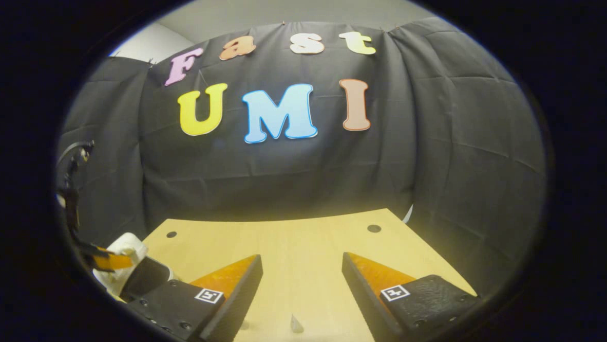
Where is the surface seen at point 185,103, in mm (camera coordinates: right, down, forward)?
(-663, -451, 675)

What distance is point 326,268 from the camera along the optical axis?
0.348 m

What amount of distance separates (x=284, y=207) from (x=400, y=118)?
0.779 metres

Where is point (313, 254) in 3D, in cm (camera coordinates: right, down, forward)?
(2.9, 26.5, 40.5)

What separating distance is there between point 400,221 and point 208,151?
913mm

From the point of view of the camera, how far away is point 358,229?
0.513 m

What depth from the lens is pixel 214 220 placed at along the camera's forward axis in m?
0.718

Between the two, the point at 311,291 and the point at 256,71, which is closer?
the point at 311,291

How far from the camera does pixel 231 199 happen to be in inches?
28.17

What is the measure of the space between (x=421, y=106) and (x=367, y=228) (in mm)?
748

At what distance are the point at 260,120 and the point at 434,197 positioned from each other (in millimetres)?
915

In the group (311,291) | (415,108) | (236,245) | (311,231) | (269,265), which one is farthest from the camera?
(415,108)

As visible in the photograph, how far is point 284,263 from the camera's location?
1.221 ft

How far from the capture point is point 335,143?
722 millimetres

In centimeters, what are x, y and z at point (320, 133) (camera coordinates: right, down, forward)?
(7.7, -19.0, 71.5)

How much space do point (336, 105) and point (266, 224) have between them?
0.662 metres

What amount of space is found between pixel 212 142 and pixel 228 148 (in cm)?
10.0

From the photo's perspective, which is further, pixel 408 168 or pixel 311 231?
pixel 408 168

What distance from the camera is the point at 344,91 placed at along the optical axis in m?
0.721

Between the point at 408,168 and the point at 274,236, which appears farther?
the point at 408,168

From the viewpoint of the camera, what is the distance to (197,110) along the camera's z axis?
690 millimetres

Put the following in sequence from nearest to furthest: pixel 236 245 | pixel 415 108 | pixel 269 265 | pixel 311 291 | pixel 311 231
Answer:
1. pixel 311 291
2. pixel 269 265
3. pixel 236 245
4. pixel 311 231
5. pixel 415 108

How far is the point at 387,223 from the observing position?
1.728ft
